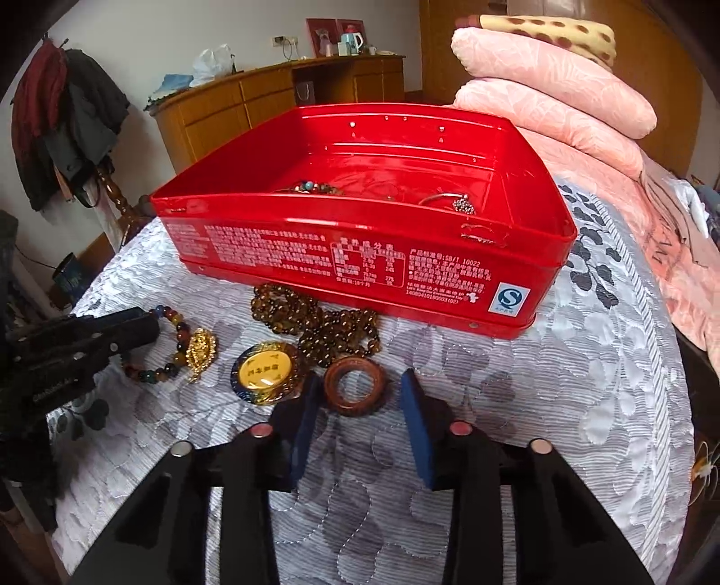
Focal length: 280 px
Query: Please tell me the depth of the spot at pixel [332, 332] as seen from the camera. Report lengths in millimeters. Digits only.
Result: 137
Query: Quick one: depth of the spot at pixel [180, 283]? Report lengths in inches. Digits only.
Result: 7.1
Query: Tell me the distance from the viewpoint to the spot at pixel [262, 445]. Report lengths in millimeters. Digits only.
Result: 70
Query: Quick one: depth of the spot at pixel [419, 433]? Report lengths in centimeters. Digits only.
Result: 8.3
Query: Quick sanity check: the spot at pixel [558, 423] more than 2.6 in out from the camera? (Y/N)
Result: Y
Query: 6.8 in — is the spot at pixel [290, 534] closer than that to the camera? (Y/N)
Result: Y
